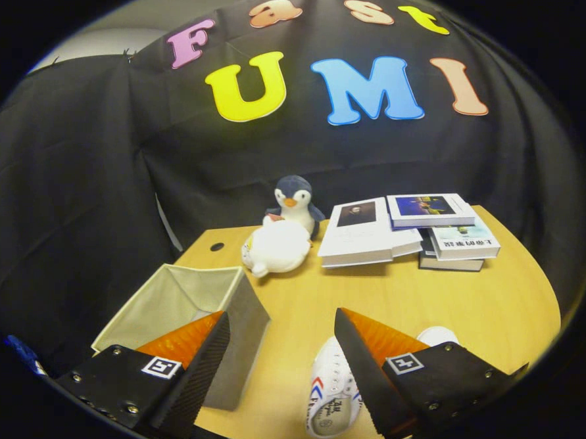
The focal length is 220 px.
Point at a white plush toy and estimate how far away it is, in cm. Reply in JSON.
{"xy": [276, 246], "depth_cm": 51.0}
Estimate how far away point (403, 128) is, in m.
0.581
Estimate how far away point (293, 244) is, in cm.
51.3
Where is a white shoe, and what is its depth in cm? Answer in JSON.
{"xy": [437, 335], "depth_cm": 23.5}
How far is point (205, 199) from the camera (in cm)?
94.8
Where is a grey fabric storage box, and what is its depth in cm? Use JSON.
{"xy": [185, 292], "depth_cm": 43.8}
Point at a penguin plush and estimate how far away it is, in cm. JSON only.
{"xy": [293, 190], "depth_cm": 57.3}
